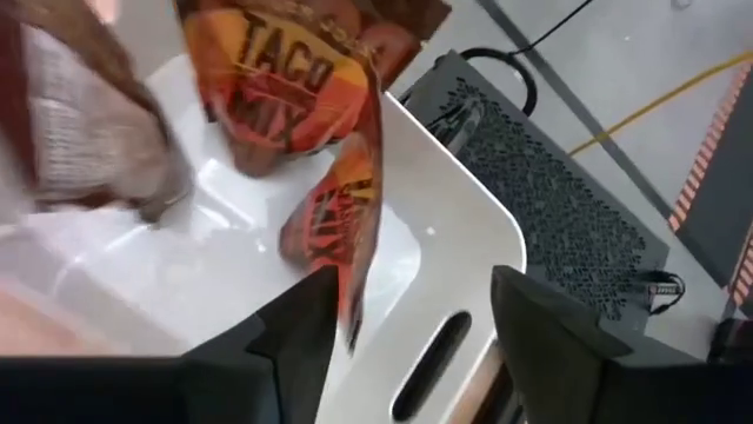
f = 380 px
How far to the left or right of where the gripper is pointing is the taco seasoning packet at <90, 141>?
left: 0.084 m
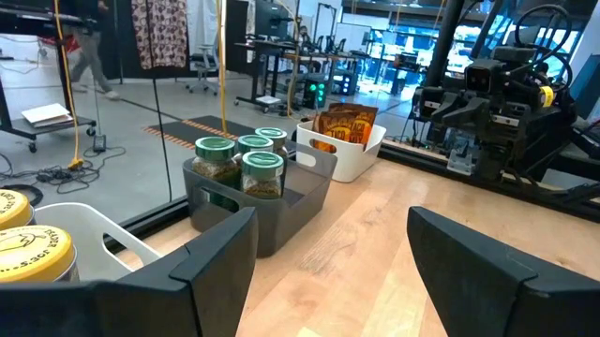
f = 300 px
How far to the left or right of where the gripper is pointing is the green lid at <216, 150>?
left: 0.105 m
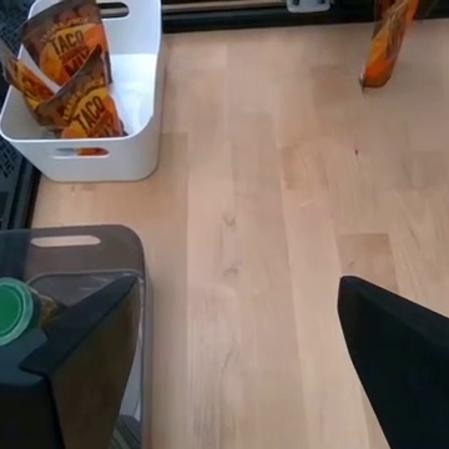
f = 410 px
How far to the left or right of where the gripper is pointing is the white bin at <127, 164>?
left: 0.084 m
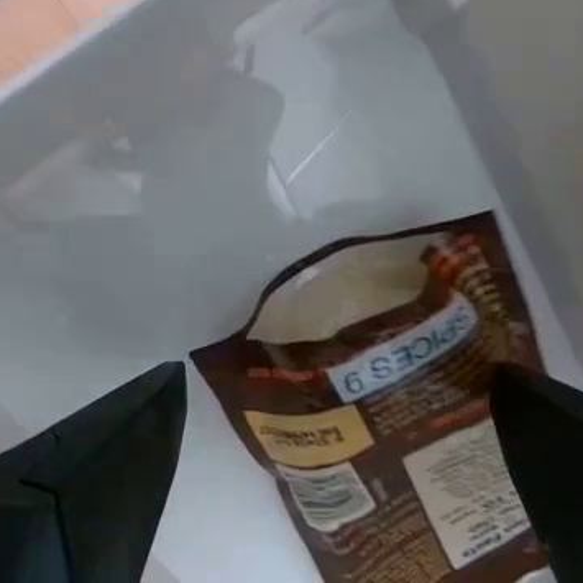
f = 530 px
How far to the left or right of where the gripper is pointing is the packet?
right: 0.011 m
